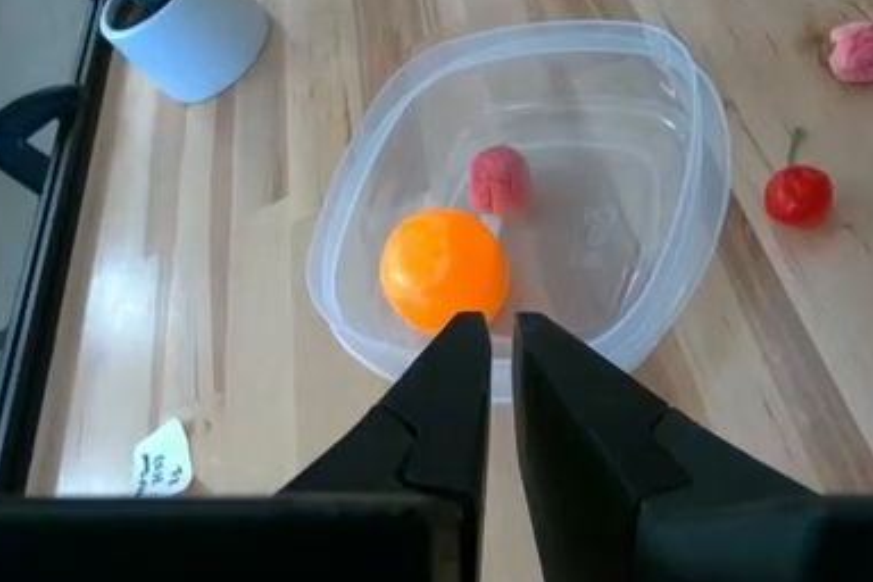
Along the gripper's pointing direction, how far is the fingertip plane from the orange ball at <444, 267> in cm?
About 17.5 centimetres along the axis.
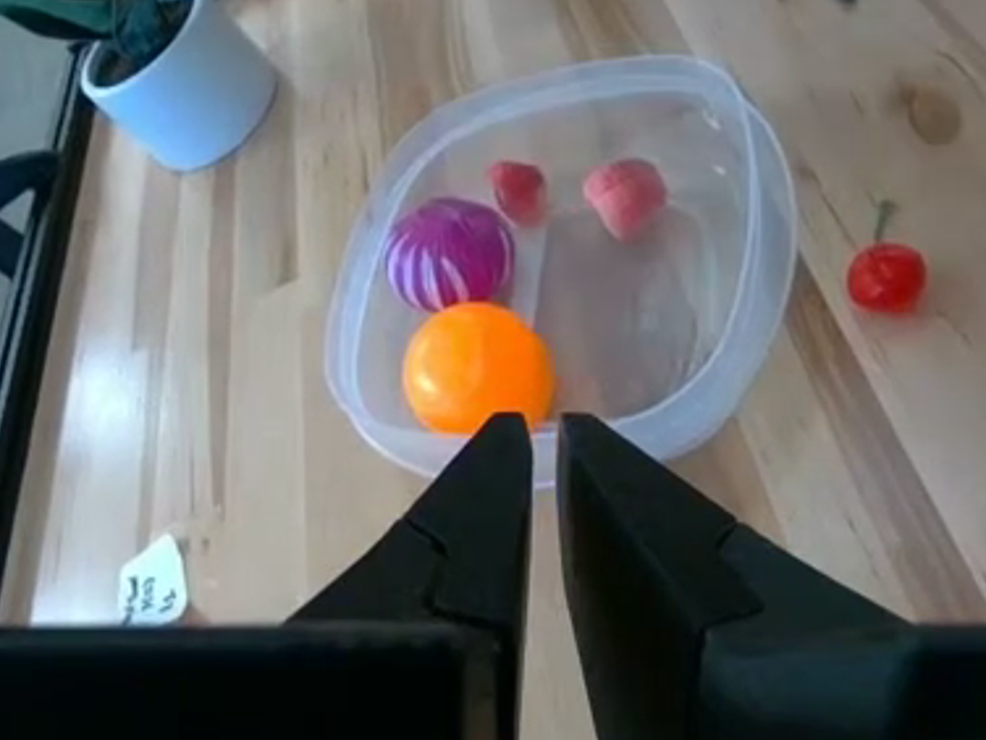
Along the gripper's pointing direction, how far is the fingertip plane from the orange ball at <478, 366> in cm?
About 17.3 centimetres along the axis.
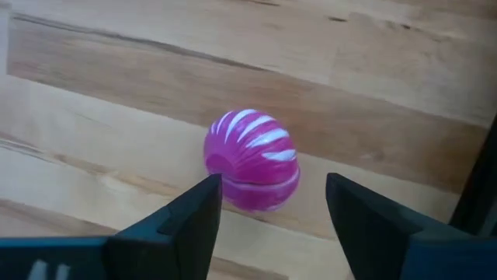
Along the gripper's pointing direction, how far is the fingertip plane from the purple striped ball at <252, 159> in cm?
About 0.9 centimetres along the axis.
